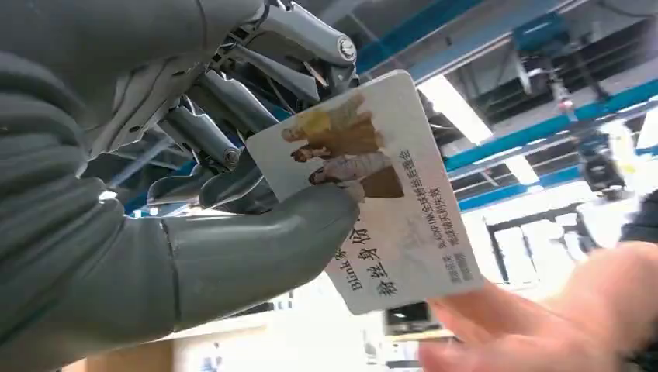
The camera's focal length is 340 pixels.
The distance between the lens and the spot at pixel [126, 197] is 4049 mm.
